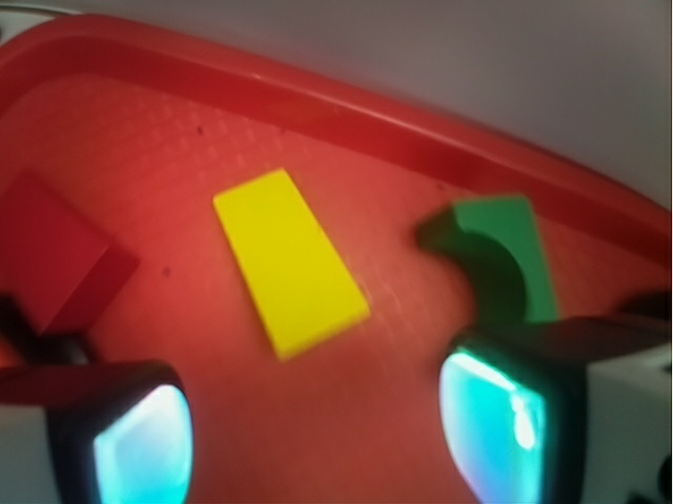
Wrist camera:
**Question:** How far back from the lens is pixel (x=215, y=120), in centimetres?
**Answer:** ~13.6 centimetres

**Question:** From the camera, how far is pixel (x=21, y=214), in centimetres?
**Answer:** ~11.0 centimetres

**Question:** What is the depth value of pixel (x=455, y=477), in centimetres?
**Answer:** ~12.0 centimetres

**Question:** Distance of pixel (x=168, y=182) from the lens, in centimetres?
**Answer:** ~12.9 centimetres

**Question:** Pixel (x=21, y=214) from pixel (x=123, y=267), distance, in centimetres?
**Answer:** ~4.0 centimetres

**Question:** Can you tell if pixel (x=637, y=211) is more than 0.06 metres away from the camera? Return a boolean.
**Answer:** true

